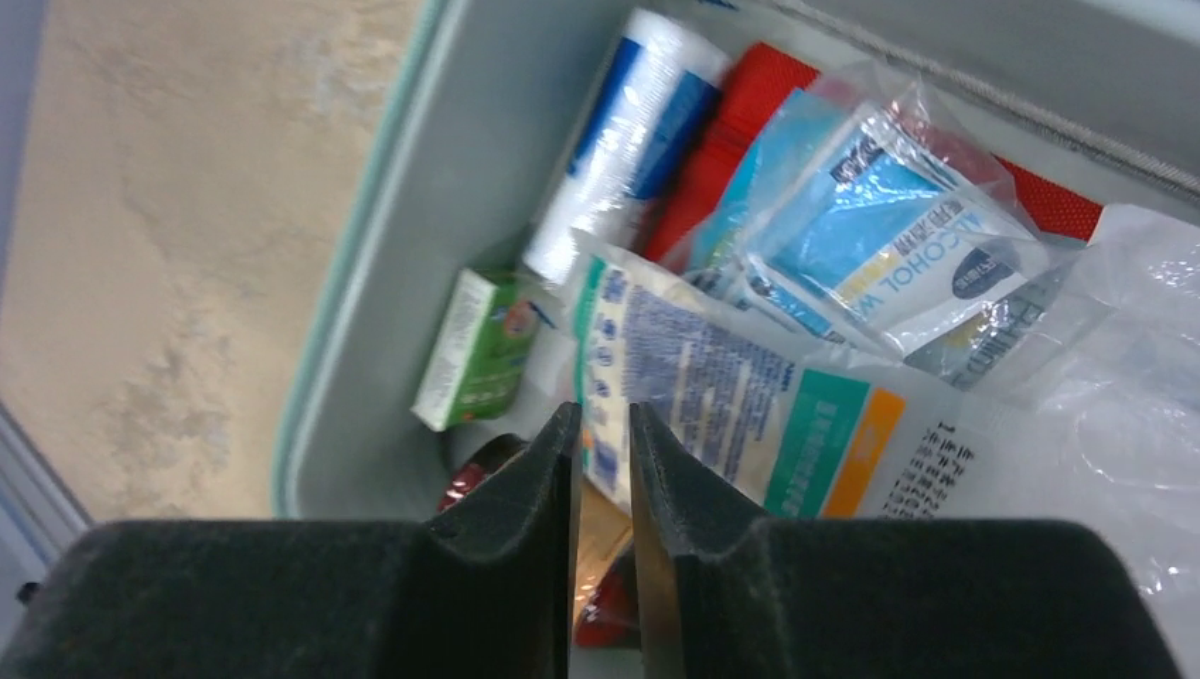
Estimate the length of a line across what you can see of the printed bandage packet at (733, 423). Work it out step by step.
Actual size ≈ 9.8 cm
Opposite edges: (579, 361), (945, 510)
Size in pixels = √((945 − 579)² + (510 − 361)²) = 395 px
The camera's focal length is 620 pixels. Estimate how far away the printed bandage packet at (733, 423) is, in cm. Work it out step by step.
Depth = focal length × actual size / size in pixels = 620 × 9.8 / 395 = 15.4 cm
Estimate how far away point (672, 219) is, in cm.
18.2
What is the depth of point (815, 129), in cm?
14.1
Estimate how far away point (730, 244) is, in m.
0.151
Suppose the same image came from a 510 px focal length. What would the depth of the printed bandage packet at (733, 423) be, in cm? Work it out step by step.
Depth = focal length × actual size / size in pixels = 510 × 9.8 / 395 = 12.7 cm
